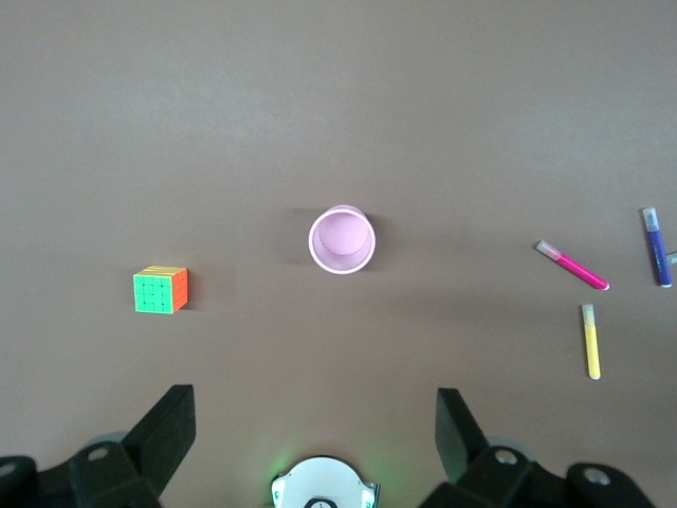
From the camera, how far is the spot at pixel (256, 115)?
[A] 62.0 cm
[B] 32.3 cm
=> [A]
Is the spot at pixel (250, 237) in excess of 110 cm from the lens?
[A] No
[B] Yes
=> [A]
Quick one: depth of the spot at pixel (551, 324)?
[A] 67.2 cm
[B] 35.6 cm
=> [A]
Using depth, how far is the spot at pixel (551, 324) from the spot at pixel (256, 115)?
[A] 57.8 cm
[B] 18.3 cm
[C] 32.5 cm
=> [A]
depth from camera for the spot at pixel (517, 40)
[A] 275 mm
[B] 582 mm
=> [B]
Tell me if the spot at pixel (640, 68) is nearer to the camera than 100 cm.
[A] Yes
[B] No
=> [A]
